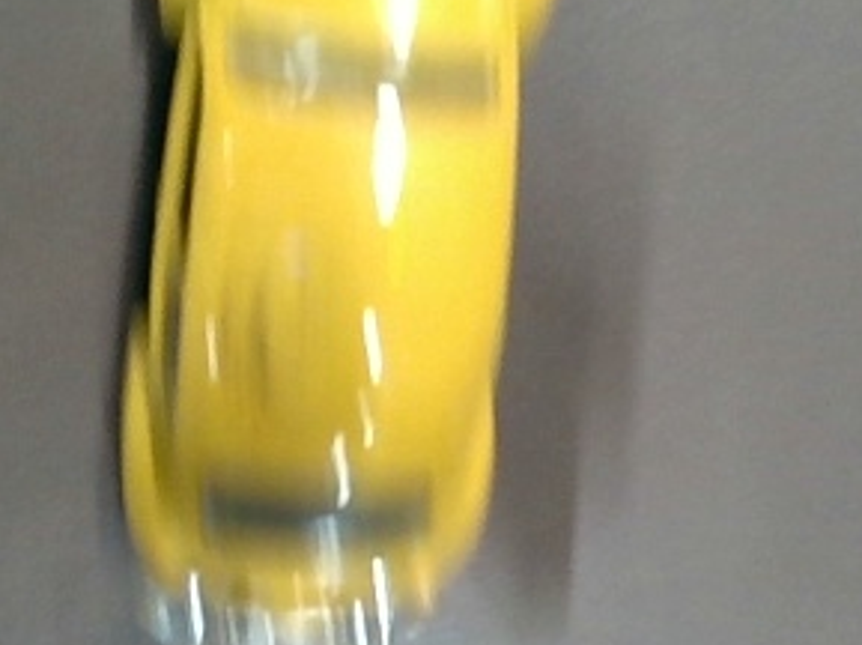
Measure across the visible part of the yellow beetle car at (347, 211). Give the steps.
Actual span ≈ 4.1 cm
Edges: (155, 196), (511, 224)
Span in the image = √((511 − 155)² + (224 − 196)²) = 357 px
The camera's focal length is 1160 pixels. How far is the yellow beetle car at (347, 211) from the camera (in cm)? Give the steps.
Distance from the camera = focal length × actual span / span in the image = 1160 × 4.1 / 357 = 13.3 cm
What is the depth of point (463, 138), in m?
0.128
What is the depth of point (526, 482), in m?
0.163
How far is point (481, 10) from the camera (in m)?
0.128
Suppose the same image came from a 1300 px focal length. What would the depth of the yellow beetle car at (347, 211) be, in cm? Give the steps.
Distance from the camera = focal length × actual span / span in the image = 1300 × 4.1 / 357 = 14.9 cm
